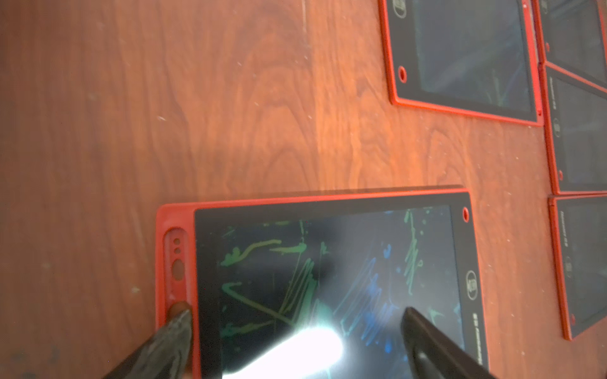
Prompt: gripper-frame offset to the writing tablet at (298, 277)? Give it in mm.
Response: Left: 1 mm, up: 5 mm, forward: 17 mm.

